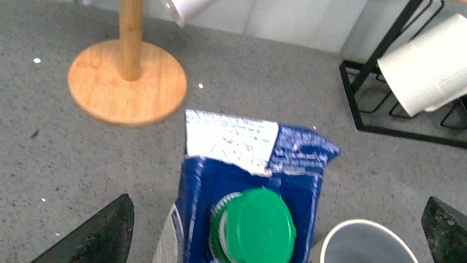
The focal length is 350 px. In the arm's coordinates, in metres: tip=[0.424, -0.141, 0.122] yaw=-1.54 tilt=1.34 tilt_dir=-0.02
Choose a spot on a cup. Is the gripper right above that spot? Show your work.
Cup: at (443, 66)
Going straight down, the gripper lands at: (260, 240)
Error right in the image ≈ 0.227 m
Error up in the image ≈ 0.270 m
Image right, in the arm's axes = (cos(yaw), sin(yaw)) = (cos(-1.54), sin(-1.54)) = (0.031, -1.000)
Image up, in the arm's axes = (-sin(yaw), cos(yaw)) = (1.000, 0.031)
Move = error right · image right + error up · image up = 0.227 · (0.031, -1.000) + 0.270 · (1.000, 0.031) = (0.277, -0.219) m
Target = tip + move = (0.424, -0.141) + (0.277, -0.219) = (0.701, -0.360) m
Distance to move = √(0.277² + (-0.219)²) = 0.353 m
Lined up (within 0.02 m)? 0.353 ≥ 0.02, so no
